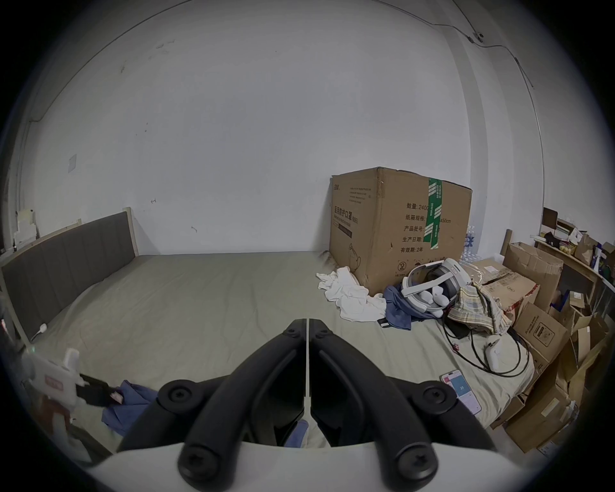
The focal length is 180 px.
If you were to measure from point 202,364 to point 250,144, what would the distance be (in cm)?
112.3

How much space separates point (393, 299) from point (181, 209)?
131.5 centimetres

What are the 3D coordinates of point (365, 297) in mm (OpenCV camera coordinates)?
(207, 179, 607)

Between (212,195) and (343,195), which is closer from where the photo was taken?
(343,195)

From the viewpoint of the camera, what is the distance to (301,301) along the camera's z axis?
2.171 feet

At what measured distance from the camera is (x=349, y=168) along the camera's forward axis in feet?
3.637

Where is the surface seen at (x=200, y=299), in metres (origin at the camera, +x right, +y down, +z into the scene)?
(-0.420, 0.207, 0.622)

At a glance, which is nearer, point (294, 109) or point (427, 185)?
point (427, 185)

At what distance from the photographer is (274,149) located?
3.317 feet

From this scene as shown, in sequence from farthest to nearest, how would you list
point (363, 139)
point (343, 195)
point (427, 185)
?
point (363, 139) → point (343, 195) → point (427, 185)

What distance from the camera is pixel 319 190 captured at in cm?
113.2

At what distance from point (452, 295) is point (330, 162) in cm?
99.2

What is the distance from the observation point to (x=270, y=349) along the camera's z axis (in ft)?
0.246

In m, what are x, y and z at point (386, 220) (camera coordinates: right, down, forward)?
(0.270, -0.090, 0.578)

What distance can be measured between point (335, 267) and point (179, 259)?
97.5cm

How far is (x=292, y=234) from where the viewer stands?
119.6 centimetres

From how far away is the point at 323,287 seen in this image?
0.753 metres

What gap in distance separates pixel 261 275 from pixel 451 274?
82.8cm

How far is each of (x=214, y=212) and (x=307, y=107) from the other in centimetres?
90.6

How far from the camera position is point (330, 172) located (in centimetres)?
110.4

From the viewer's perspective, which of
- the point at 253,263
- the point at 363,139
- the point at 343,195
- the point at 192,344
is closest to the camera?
the point at 192,344

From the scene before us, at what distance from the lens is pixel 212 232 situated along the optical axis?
3.648 ft

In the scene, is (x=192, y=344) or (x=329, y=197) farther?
(x=329, y=197)
